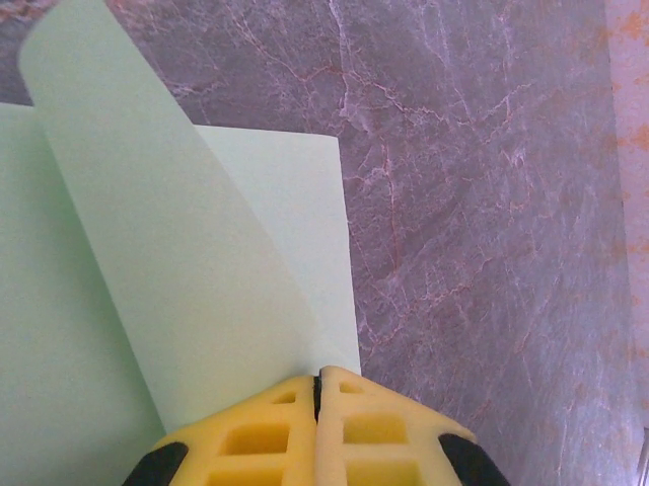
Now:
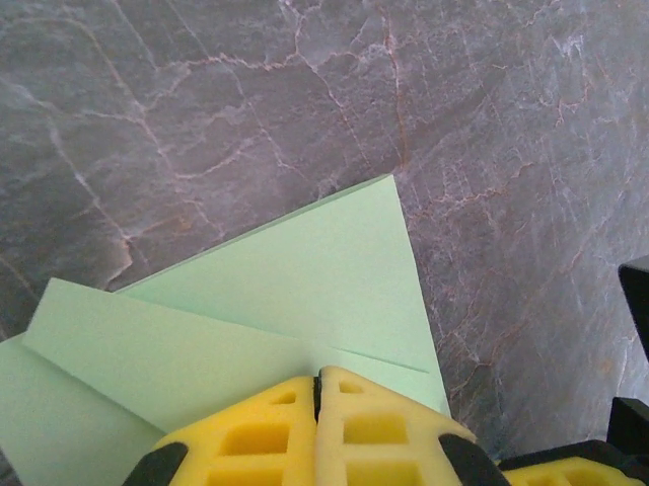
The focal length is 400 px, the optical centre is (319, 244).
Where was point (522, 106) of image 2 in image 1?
[484, 210]
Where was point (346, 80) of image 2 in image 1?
[354, 200]
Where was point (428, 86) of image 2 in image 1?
[415, 200]
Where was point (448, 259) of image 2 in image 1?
[429, 351]
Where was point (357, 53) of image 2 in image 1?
[363, 176]
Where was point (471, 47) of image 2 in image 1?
[446, 164]
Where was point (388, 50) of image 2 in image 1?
[386, 171]
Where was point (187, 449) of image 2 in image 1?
on the gripper
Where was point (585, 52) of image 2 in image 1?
[527, 161]
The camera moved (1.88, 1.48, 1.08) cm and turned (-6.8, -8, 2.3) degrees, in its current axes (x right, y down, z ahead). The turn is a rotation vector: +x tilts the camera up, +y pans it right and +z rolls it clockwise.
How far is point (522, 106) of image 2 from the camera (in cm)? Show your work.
Same point in image 1: (484, 210)
Lens distortion: small
Corrected for the turn = (484, 210) rotated by (6.8, 8, -2.3) degrees = (555, 149)
Disparity in y = 149 - 106 = 43 px
Pixels from centre = 149 - 244 = -95 px
Depth = (focal length * move down - pixels from centre * move ahead) / disparity = (400 * 1.48 - (-95) * 1.08) / 43 = (592 - (-102.6)) / 43 = 694.6 / 43 = 16.2 cm
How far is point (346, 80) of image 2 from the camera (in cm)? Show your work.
Same point in image 1: (354, 200)
Lens distortion: small
Corrected for the turn = (354, 200) rotated by (6.8, 8, -2.3) degrees = (410, 147)
Disparity in y = 147 - 80 = 67 px
Pixels from centre = 147 - 244 = -97 px
Depth = (focal length * move down - pixels from centre * move ahead) / disparity = (400 * 1.48 - (-97) * 1.08) / 67 = (592 - (-104.76)) / 67 = 696.76 / 67 = 10.4 cm
